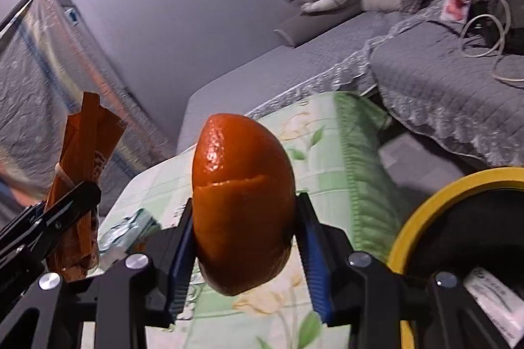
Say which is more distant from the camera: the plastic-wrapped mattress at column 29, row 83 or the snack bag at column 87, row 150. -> plastic-wrapped mattress
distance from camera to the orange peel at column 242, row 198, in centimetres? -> 9.4
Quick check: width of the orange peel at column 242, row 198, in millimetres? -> 37
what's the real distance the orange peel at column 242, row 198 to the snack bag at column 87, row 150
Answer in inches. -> 5.4
